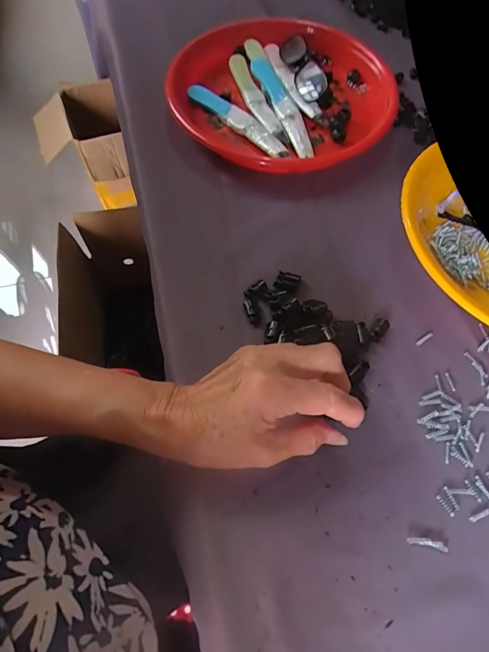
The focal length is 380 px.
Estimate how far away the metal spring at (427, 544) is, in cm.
25.2
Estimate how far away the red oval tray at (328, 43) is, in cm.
43.1
